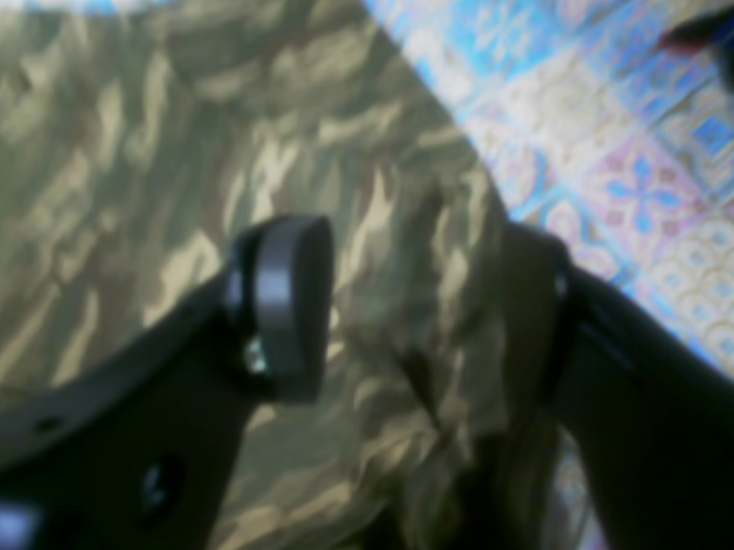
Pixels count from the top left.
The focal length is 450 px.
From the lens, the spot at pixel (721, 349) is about 29 centimeters away.
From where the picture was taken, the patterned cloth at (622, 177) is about 31 centimeters away.
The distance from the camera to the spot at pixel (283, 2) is 32 centimeters.
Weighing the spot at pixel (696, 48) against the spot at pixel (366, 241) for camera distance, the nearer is the spot at pixel (366, 241).
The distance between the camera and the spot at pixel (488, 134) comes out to 31 centimeters.
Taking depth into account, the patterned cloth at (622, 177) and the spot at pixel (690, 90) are 11 centimeters apart.
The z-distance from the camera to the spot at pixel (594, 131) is 32 centimeters.
